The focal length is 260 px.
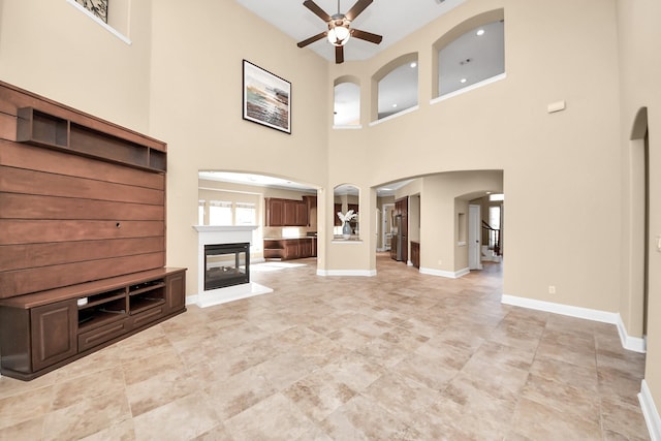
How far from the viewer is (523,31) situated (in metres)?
4.37

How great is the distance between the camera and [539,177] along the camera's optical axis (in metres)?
4.17

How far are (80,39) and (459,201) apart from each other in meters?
7.69

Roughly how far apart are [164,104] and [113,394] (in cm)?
392

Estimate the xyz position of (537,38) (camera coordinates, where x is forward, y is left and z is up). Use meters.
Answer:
(4.23, -3.34, 2.93)

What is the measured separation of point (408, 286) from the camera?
575cm

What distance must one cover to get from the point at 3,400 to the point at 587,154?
270 inches

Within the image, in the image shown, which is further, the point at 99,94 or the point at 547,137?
the point at 547,137

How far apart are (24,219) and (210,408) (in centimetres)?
256

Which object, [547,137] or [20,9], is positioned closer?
[20,9]

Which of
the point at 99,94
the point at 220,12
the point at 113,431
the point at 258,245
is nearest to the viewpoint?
the point at 113,431

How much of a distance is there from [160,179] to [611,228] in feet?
21.7

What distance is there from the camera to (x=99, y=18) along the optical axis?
3525mm

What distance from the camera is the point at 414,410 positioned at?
1.89 m

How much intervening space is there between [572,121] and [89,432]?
6.27 meters

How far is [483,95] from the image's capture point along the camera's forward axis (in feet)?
15.7

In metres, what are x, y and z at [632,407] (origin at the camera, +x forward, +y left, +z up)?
(1.94, -2.23, -1.38)

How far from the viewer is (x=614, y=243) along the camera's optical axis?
3.64 meters

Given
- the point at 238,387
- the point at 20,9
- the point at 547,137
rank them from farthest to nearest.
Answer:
the point at 547,137
the point at 20,9
the point at 238,387

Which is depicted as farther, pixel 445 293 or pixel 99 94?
pixel 445 293

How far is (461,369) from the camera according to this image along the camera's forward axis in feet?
8.02

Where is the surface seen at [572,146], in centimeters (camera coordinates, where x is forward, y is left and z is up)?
(389, -360, 110)

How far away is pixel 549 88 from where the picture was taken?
4086mm
